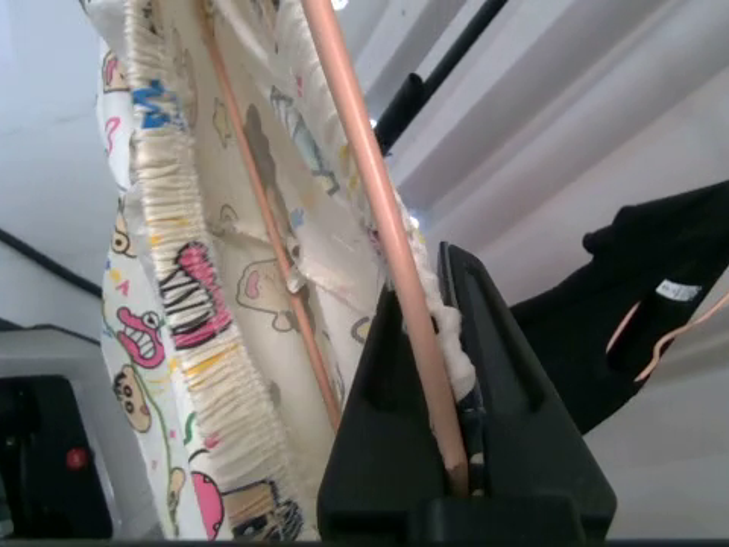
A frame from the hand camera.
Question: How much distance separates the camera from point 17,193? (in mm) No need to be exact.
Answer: 1112

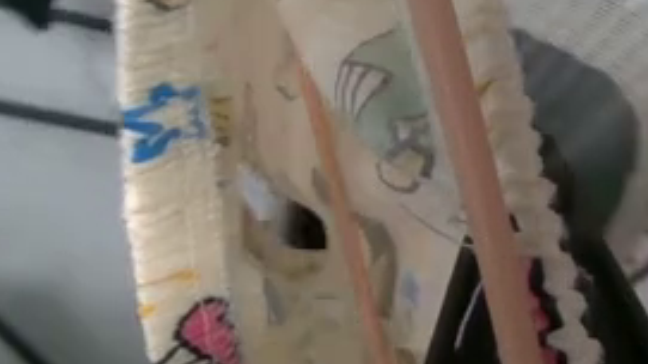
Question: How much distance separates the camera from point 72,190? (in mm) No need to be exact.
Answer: 1115

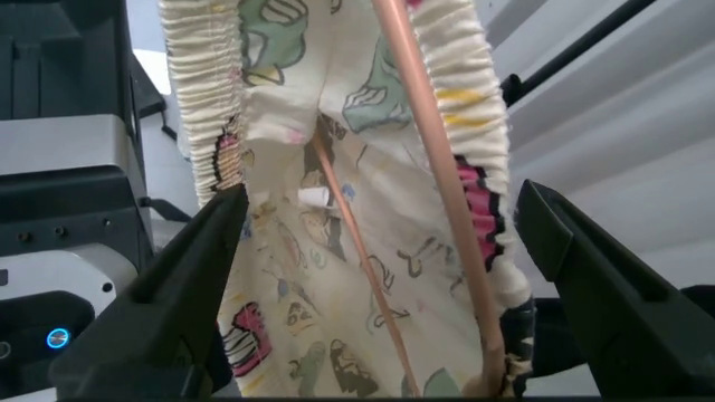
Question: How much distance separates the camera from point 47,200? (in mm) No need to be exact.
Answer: 302

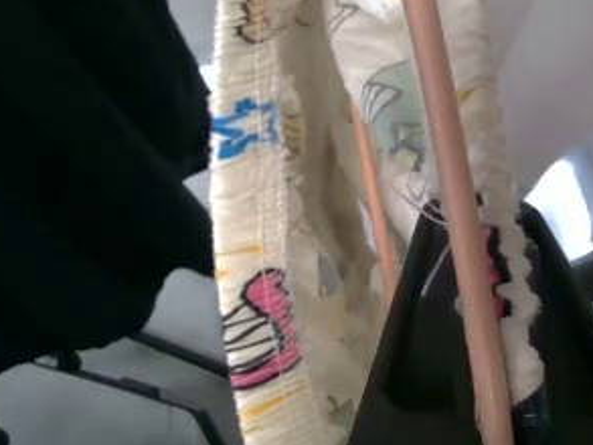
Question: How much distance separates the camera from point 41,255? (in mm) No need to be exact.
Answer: 452

